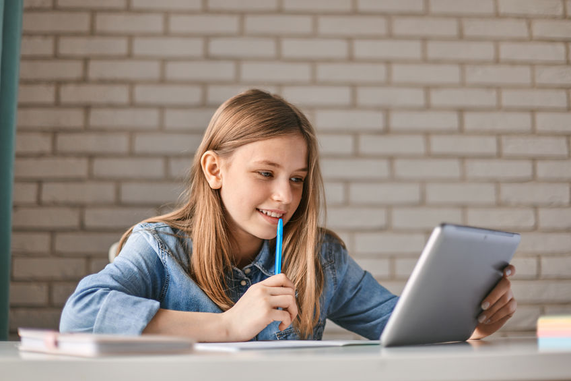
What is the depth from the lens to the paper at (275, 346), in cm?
81.0
